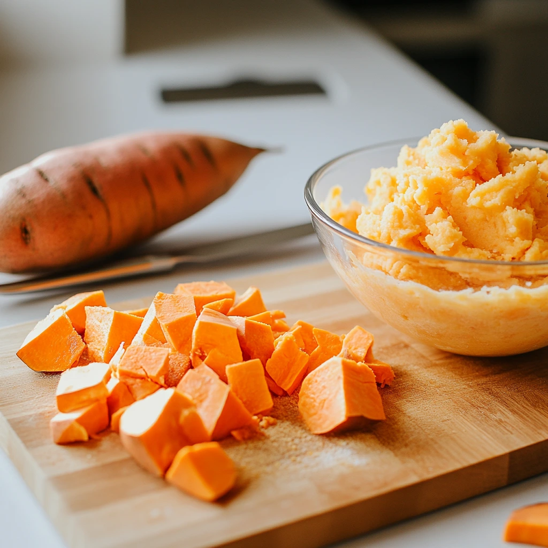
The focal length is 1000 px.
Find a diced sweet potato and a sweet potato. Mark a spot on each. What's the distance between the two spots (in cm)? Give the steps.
Diced sweet potato: at (155, 429), depth ≈ 42.3 cm
Sweet potato: at (203, 471), depth ≈ 41.1 cm
Offset across the image ≈ 2.6 cm
Depth offset = 42.3 - 41.1 = 1.2 cm
Total distance = sqrt(offset across the image^2 + depth offset^2) = sqrt(2.6^2 + 1.2^2) = 2.9 cm
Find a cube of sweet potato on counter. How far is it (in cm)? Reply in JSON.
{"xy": [339, 396], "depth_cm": 45.2}
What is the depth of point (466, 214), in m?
0.486
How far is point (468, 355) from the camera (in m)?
0.518
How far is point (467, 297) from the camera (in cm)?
47.0
